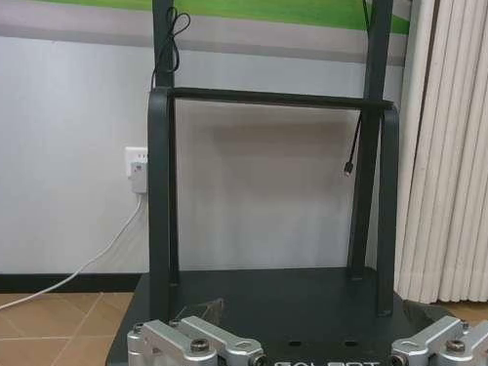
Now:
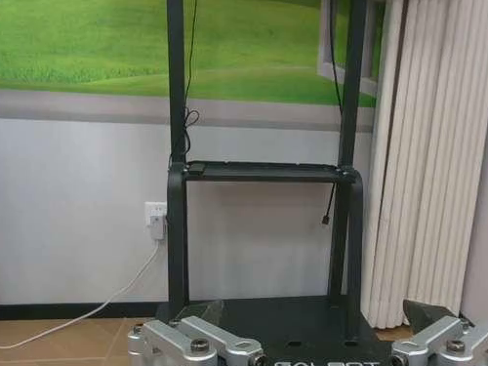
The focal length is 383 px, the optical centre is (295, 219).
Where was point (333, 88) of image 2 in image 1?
[359, 8]
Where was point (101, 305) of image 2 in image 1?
[69, 276]
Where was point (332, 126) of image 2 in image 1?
[356, 56]
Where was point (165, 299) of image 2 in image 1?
[146, 269]
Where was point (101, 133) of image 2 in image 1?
[69, 55]
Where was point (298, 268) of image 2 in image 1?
[311, 234]
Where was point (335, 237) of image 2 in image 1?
[358, 189]
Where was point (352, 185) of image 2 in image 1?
[385, 115]
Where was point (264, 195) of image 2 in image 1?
[271, 141]
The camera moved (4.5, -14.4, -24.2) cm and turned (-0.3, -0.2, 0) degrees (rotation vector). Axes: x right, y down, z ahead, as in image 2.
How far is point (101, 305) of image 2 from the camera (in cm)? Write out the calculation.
Match in image 1: (69, 276)
Lens distortion: small
With the camera's turn undone = (69, 276) rotated by (0.3, 0.2, 0) degrees = (71, 274)
Shift in y = 274 − 305 = -31 px
Pixels from centre = 274 − 219 = 55 px
Depth = (focal length × move down − pixels from centre × move ahead) ÷ shift = (383 × (-14.4) − 55 × (-24.2)) ÷ (-31) = (-5515.2 − (-1331)) ÷ (-31) = -4184.2 ÷ (-31) = 135.0 cm
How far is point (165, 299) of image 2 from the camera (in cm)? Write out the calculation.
Match in image 1: (146, 269)
Lens distortion: small
With the camera's turn undone = (146, 269) rotated by (0.3, 0.2, 0) degrees = (148, 267)
Shift in y = 267 − 299 = -32 px
Pixels from centre = 267 − 219 = 48 px
Depth = (focal length × move down − pixels from centre × move ahead) ÷ shift = (383 × (-14.4) − 48 × (-24.2)) ÷ (-32) = (-5515.2 − (-1161.6)) ÷ (-32) = -4353.6 ÷ (-32) = 136.1 cm
